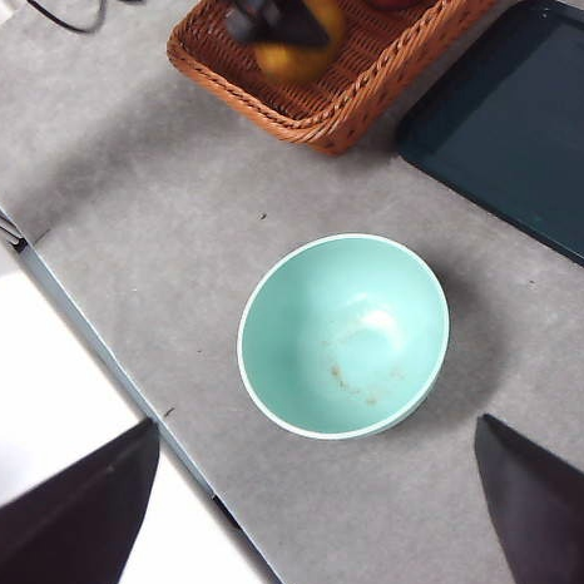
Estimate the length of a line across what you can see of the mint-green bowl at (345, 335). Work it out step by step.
Real span ≈ 11.7 cm
Opposite edges: (342, 234), (342, 438)
Span in pixels = 438 - 234 = 204 px
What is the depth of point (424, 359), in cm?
31.8
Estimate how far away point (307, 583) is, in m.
0.31
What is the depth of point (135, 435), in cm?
11.1
